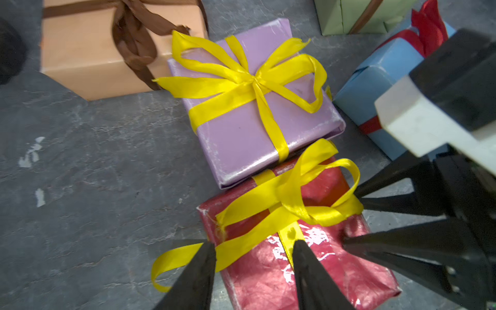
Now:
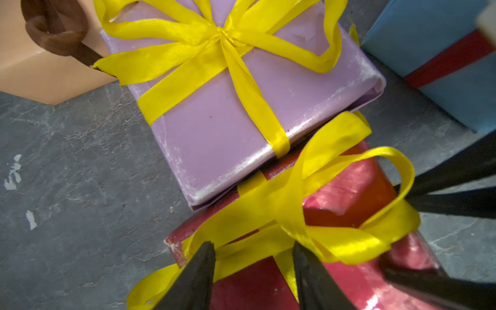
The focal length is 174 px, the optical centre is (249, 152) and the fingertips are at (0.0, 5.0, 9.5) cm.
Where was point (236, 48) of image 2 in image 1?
[261, 89]
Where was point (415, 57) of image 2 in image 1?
[365, 114]
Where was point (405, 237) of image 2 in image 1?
[354, 219]
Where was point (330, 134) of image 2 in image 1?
[314, 151]
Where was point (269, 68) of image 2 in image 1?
[280, 105]
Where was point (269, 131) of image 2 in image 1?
[277, 142]
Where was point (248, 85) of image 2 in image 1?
[267, 112]
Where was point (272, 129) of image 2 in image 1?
[279, 141]
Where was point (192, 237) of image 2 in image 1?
[225, 204]
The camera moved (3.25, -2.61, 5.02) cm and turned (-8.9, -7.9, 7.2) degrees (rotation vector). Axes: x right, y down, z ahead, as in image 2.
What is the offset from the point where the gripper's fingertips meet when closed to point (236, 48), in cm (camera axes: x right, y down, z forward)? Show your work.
In image 1: (261, 89)
Lens distortion: small
Corrected for the turn = (261, 89) rotated by (8.9, 7.9, -7.2) degrees = (277, 52)
Parallax in x = 277 - 236 = 41 px
Pixels from centre = 277 - 249 = 28 px
Depth = (focal length · move right - pixels from centre · move ahead) / parallax = (174 · 3.25 - 28 · 5.02) / 41 = (565.5 - 140.56) / 41 = 424.94 / 41 = 10.4 cm
Right of the camera ≈ -0.8 cm
Down from the camera ≈ -5.8 cm
From the fingertips = (right, down, depth) - fingertips = (-0.8, -5.8, 10.4) - (0.0, 5.0, 9.5) = (-0.8, -10.8, 0.9) cm
Between the fingers? no
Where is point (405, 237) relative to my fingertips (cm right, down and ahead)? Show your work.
In image 1: (354, 219)
Lens distortion: small
Corrected for the turn = (354, 219) rotated by (8.9, 7.9, -7.2) degrees = (391, 179)
Parallax in y = 179 - 237 = -58 px
Pixels from centre = 179 - 152 = 27 px
Depth = (focal length · move down - pixels from centre · move ahead) / parallax = (174 · (-2.61) - 27 · 5.02) / (-58) = (-454.14 - 135.54) / (-58) = -589.68 / (-58) = 10.2 cm
Right of the camera ≈ 9.2 cm
Down from the camera ≈ 4.7 cm
From the fingertips = (right, down, depth) - fingertips = (9.2, 4.7, 10.2) - (0.0, 5.0, 9.5) = (9.2, -0.3, 0.7) cm
Between the fingers? no
